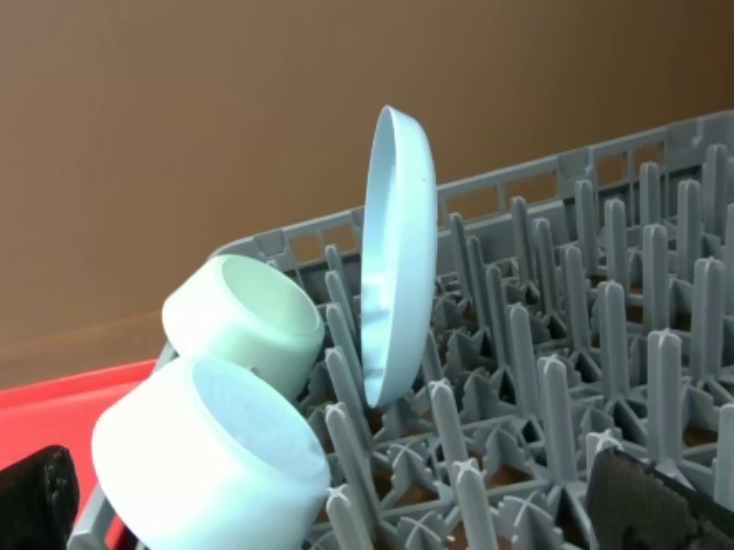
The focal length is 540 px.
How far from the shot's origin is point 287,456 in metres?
0.245

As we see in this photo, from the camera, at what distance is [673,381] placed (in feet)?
0.865

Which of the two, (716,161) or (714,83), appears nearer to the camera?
(716,161)

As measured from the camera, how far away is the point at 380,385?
29.0cm

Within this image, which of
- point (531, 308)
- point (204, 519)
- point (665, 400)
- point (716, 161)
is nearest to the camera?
point (204, 519)

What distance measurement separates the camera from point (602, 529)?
9.3 centimetres

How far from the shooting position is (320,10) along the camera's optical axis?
0.524m

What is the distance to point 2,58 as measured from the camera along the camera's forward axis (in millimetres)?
537

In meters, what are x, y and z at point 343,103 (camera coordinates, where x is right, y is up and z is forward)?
(-0.025, 0.179, 0.561)

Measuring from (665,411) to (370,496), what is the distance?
0.155 meters

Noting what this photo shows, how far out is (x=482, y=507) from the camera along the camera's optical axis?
215mm

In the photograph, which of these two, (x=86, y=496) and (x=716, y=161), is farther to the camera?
(x=716, y=161)

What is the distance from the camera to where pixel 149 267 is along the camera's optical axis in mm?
636

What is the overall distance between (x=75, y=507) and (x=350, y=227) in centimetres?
42.1

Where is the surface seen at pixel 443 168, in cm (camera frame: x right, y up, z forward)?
(8.2, 11.6, 59.1)

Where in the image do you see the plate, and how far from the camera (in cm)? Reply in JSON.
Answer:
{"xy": [395, 254], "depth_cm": 26.1}

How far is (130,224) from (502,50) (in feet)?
1.473

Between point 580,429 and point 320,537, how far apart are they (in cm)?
15.8
